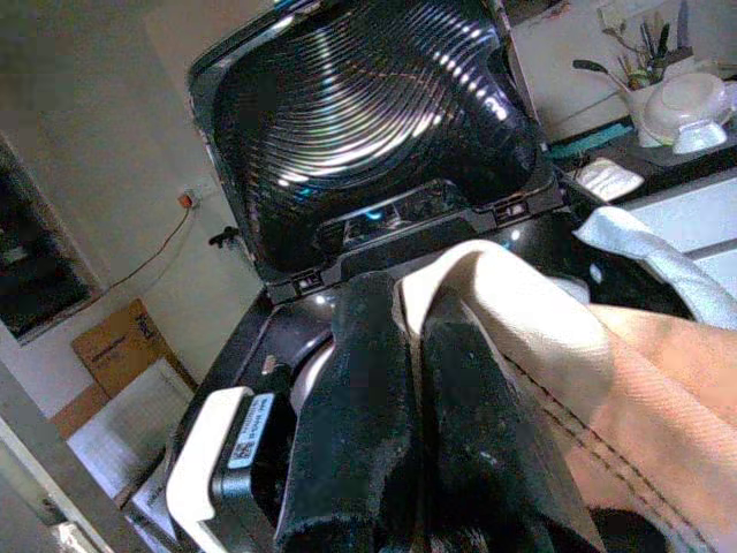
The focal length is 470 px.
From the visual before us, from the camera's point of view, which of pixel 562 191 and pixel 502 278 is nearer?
pixel 502 278

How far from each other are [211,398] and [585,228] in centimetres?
48.5

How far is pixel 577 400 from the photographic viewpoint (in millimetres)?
89

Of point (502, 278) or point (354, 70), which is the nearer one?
point (502, 278)

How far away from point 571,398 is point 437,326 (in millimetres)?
35

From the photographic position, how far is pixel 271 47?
64.0cm

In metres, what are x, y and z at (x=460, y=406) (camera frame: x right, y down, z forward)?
(0.012, 0.018, 0.061)

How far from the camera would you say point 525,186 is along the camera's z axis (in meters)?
0.61

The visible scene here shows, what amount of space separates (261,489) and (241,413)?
1.04 inches

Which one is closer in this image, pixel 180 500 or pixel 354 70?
pixel 180 500

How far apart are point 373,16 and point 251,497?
0.63 m

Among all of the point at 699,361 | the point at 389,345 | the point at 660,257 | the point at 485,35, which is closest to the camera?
the point at 389,345

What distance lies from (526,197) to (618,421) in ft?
1.84

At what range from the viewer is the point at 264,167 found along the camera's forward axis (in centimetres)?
69.3

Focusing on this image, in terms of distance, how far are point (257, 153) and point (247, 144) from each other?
2.1 cm

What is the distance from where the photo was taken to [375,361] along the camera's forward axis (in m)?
0.06

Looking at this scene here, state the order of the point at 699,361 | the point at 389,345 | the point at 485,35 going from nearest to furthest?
the point at 389,345, the point at 699,361, the point at 485,35

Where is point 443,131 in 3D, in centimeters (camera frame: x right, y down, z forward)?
(10.4, -18.6, 62.1)

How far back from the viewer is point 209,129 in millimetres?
698

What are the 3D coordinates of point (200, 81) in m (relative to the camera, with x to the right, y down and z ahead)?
(-0.240, -0.275, 0.669)

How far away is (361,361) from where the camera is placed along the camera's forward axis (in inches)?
2.51

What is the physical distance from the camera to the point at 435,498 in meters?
0.06

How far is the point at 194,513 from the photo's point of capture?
12.4cm
